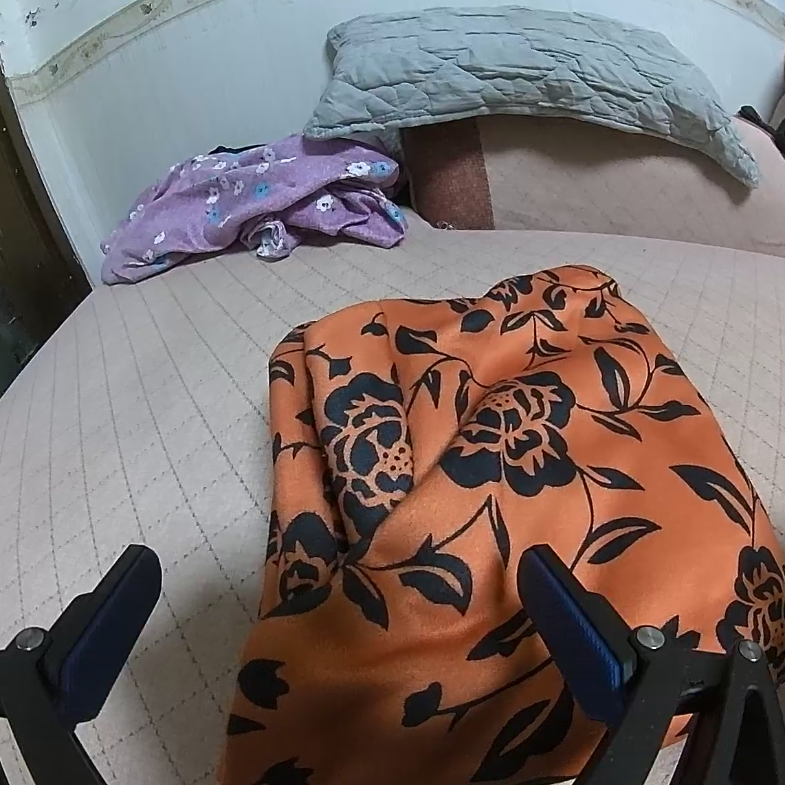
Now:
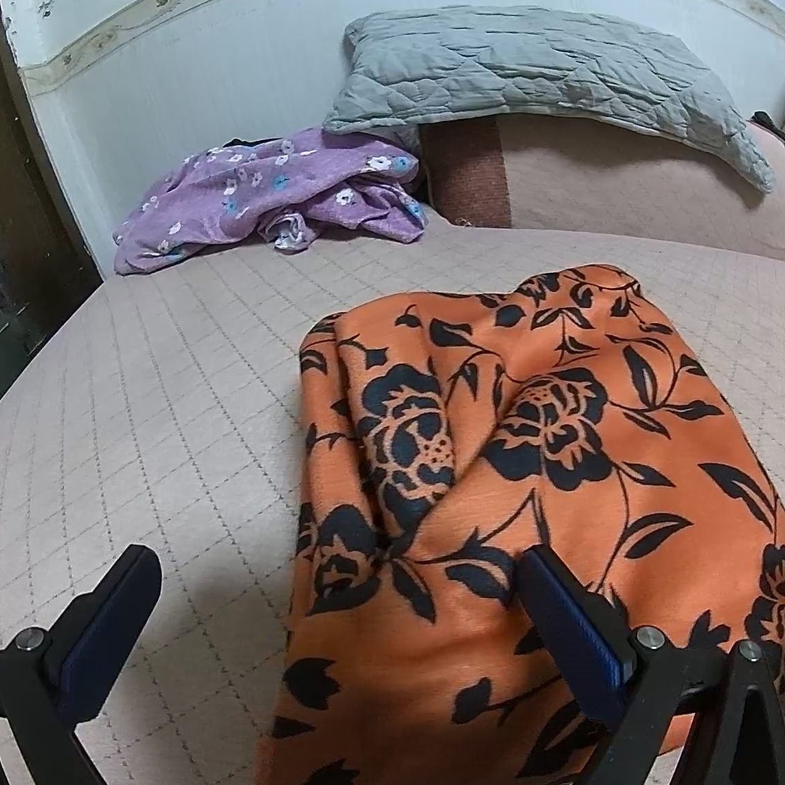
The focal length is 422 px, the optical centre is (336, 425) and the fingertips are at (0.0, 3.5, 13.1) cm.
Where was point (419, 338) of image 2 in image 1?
[384, 346]
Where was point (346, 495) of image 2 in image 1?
[308, 503]
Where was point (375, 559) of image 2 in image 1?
[335, 565]
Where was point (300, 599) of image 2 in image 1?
[267, 604]
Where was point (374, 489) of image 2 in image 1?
[336, 497]
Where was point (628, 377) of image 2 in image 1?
[598, 379]
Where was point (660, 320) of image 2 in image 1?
[637, 320]
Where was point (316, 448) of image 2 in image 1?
[280, 458]
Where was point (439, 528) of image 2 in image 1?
[393, 536]
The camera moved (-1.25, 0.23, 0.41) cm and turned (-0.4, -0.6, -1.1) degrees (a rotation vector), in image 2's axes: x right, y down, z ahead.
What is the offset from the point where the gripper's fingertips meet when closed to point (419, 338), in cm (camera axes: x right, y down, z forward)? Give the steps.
Same point in image 1: (384, 346)
Lens distortion: small
Corrected for the turn = (384, 346) rotated by (0.4, 0.6, 1.1) degrees = (390, 344)
Parallax in x = 390 − 419 = -29 px
Pixels from centre = 390 − 336 = 54 px
Depth = (focal length × move right − pixels from centre × move ahead) ÷ parallax = (422 × (-1.25) − 54 × 0.41) ÷ (-29) = (-527.5 − 22.14) ÷ (-29) = -549.64 ÷ (-29) = 19.0 cm
Right of the camera = (x − centre x) × depth ÷ focal length = (419 − 336) × 19.0 ÷ 422 = 3.7 cm
Down from the camera = (y − centre y) × depth ÷ focal length = (338 − 425) × 19.0 ÷ 422 = -3.9 cm
Offset = (right, down, depth) − fingertips = (3.7, -3.9, 19.0) − (0.0, 3.5, 13.1) = (3.7, -7.4, 5.9) cm
Between the fingers? no
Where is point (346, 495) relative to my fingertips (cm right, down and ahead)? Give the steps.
Same point in image 1: (308, 503)
Lens distortion: small
Corrected for the turn = (308, 503) rotated by (0.4, 0.6, 1.1) degrees = (311, 499)
Parallax in x = 311 − 346 = -35 px
Pixels from centre = 311 − 336 = -25 px
Depth = (focal length × move right − pixels from centre × move ahead) ÷ parallax = (422 × (-1.25) − (-25) × 0.41) ÷ (-35) = (-527.5 − (-10.25)) ÷ (-35) = -517.25 ÷ (-35) = 14.8 cm
Right of the camera = (x − centre x) × depth ÷ focal length = (346 − 336) × 14.8 ÷ 422 = 0.4 cm
Down from the camera = (y − centre y) × depth ÷ focal length = (495 − 425) × 14.8 ÷ 422 = 2.5 cm
Offset = (right, down, depth) − fingertips = (0.4, 2.5, 14.8) − (0.0, 3.5, 13.1) = (0.4, -1.0, 1.7) cm
Between the fingers? no
